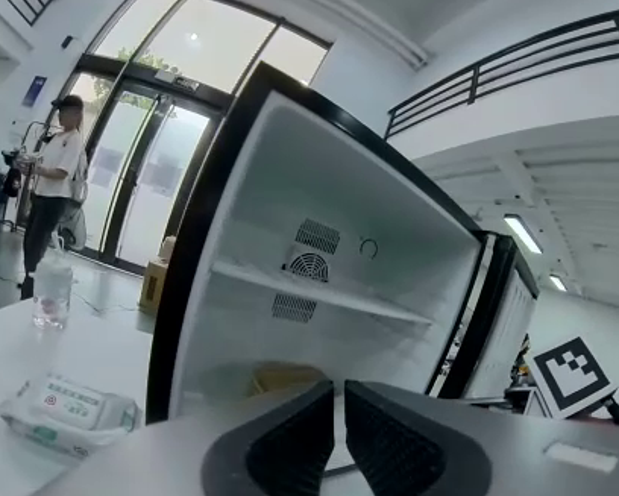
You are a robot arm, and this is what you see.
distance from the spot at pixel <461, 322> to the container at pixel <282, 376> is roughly 32.7 cm
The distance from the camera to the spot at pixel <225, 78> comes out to 279.9 cm.
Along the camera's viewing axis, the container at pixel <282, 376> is 37.7 cm out.
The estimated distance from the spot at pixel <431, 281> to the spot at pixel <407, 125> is 295.4 cm.
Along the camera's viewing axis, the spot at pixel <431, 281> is 37.4 cm out.
